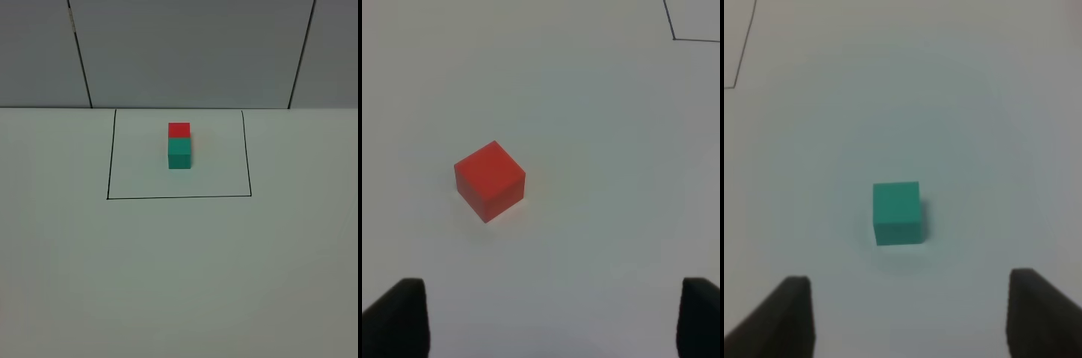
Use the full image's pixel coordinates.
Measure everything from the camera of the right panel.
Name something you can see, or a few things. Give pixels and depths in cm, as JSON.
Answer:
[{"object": "teal cube", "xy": [898, 213], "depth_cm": 34.0}]

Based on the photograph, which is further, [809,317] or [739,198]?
[739,198]

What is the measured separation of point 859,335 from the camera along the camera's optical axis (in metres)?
0.322

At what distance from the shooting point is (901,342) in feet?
1.045

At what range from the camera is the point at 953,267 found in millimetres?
353

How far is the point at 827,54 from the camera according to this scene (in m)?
0.522

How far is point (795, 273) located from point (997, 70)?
1.159ft

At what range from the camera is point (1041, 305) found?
94mm

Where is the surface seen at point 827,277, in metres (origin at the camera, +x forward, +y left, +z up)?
(0.349, 0.070, -0.091)

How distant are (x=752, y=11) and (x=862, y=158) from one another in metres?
0.355

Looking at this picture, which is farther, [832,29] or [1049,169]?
[832,29]

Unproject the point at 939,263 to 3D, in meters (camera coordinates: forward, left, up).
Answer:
(0.355, -0.034, -0.079)

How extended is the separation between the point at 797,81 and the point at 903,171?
20.6 cm

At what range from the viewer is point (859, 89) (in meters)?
0.482

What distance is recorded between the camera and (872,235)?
0.372 m

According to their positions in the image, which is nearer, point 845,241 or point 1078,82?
point 845,241

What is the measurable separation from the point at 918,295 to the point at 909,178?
125 mm

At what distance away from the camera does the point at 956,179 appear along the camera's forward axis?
40.3cm
